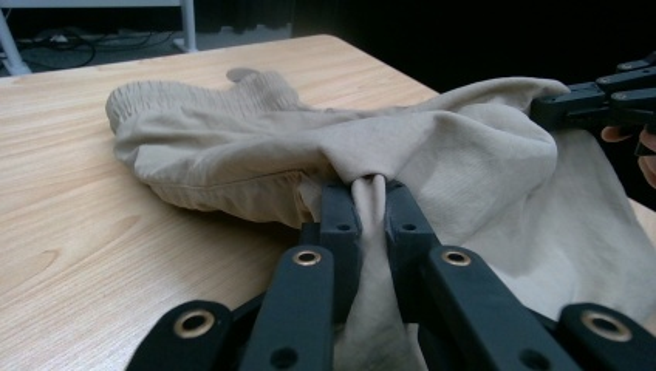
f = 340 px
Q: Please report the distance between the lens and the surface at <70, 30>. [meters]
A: 1.725 m
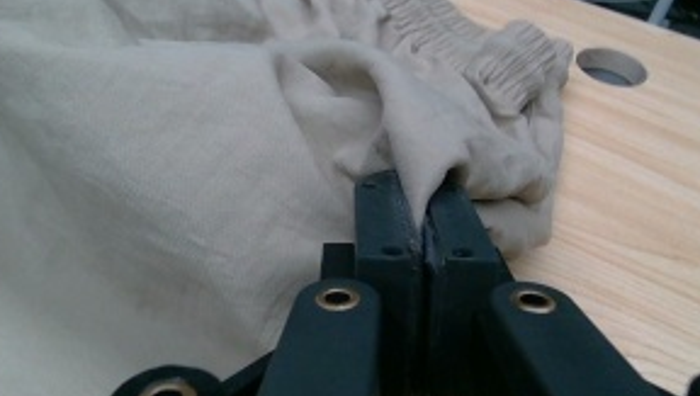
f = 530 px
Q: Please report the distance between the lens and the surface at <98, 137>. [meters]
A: 0.106 m
